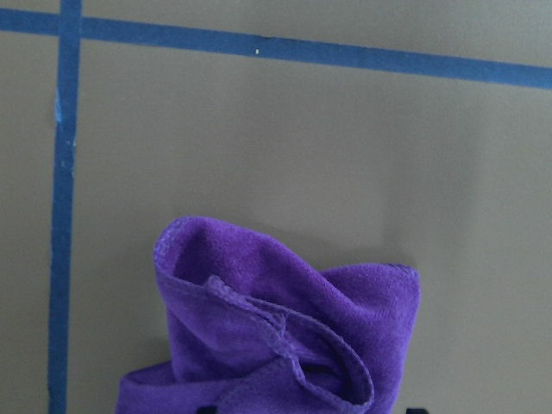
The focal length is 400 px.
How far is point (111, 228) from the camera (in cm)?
19.8
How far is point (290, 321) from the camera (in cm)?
17.9
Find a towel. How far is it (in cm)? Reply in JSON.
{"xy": [272, 335], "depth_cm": 16.9}
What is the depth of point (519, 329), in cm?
21.2
